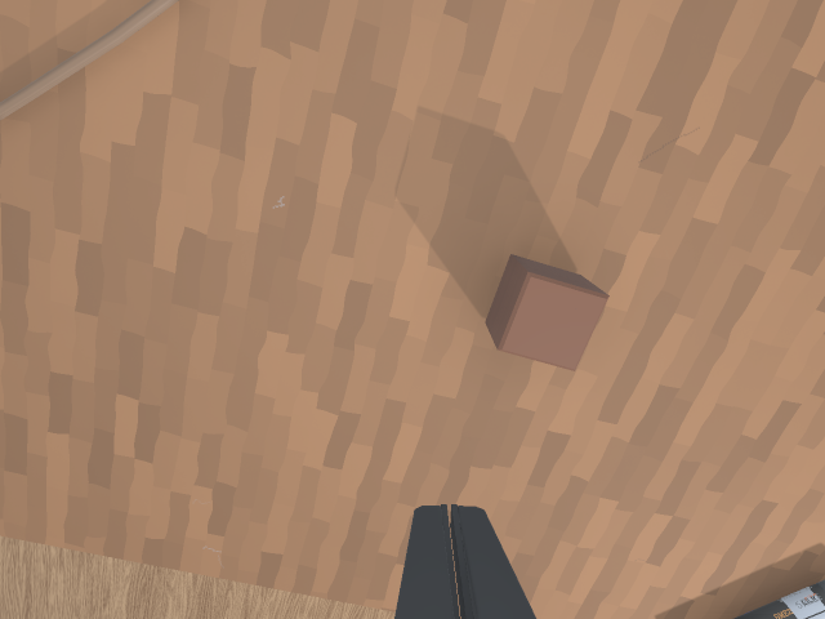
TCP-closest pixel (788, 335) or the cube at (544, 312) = The cube at (544, 312).
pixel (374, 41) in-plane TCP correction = Left by 2.0 cm, up by 11.4 cm.
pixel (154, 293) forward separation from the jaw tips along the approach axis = 10.6 cm.
